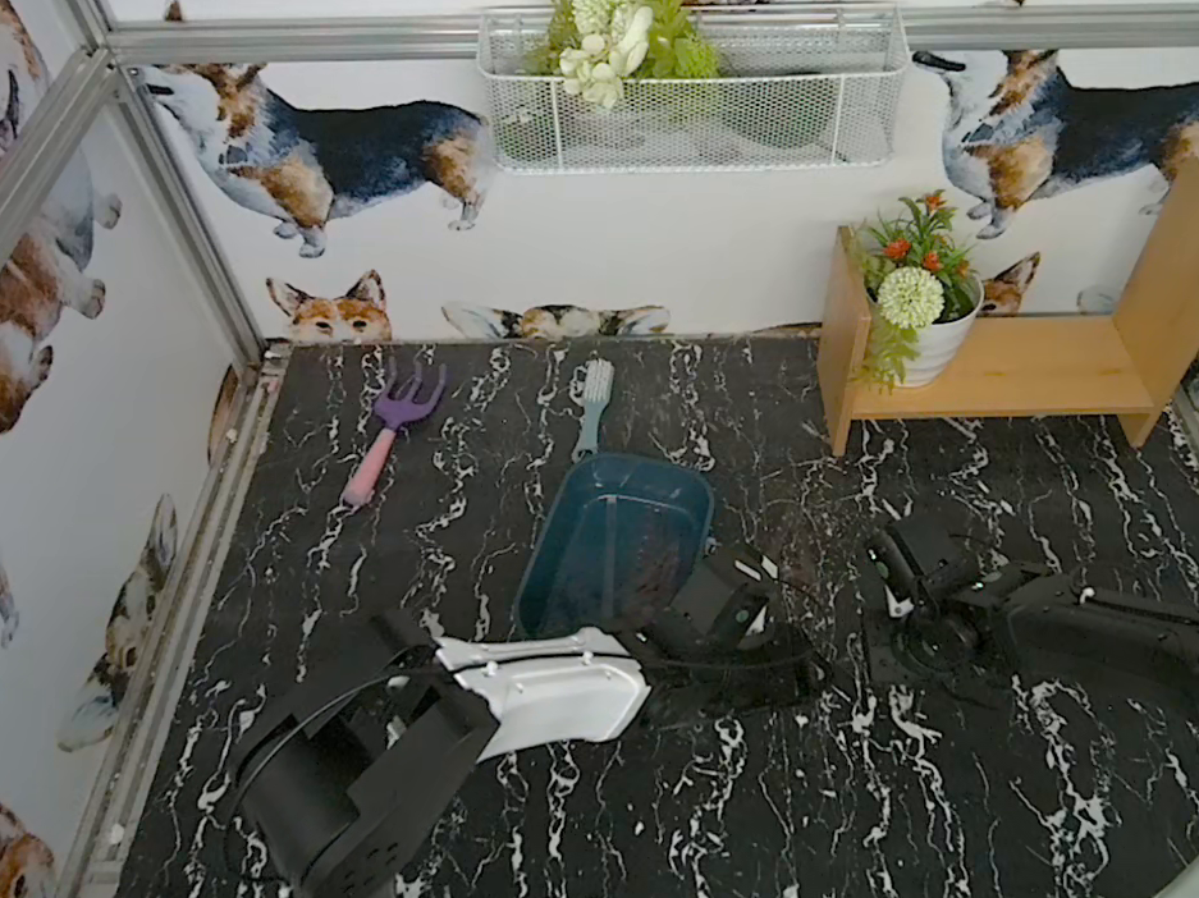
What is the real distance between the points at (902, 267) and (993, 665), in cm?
44.5
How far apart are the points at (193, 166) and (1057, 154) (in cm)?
97.4
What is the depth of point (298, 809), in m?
0.476
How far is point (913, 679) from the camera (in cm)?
85.4
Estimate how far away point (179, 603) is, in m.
1.043
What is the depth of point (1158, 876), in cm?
82.5
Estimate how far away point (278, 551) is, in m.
1.038
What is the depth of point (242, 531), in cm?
106.4
